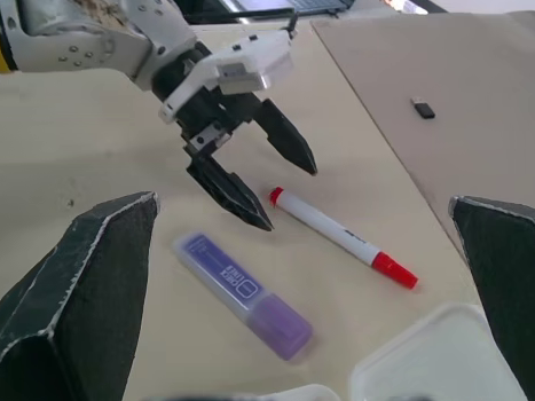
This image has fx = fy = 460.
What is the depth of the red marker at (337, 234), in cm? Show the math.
Actual span ≈ 12.6 cm
Edges: (271, 192), (415, 284)
Span in pixels = √((415 - 271)² + (284 - 192)²) = 171 px
Depth = focal length × actual span / span in pixels = 460 × 12.6 / 171 = 33.9 cm
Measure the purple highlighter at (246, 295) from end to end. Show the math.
Actual span ≈ 10.9 cm
Edges: (184, 238), (302, 346)
Span in pixels = √((302 - 184)² + (346 - 238)²) = 160 px
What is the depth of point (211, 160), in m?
0.33
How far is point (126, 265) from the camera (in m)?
0.08
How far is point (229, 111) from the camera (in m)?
0.32
